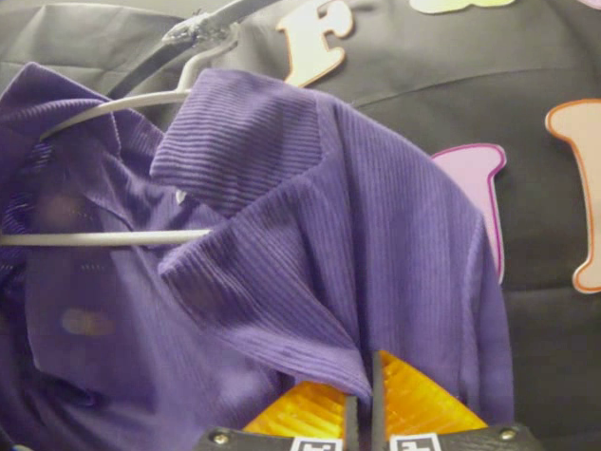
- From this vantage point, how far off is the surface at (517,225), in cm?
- I'd say 32.9 centimetres.
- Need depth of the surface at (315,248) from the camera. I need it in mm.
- Depth: 132 millimetres.
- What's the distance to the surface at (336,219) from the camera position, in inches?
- 5.2 inches or so.
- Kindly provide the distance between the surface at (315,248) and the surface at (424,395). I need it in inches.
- ~3.3 inches
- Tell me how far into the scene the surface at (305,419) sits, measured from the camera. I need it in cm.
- That's 8.4 centimetres.
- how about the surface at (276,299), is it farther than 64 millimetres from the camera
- Yes.
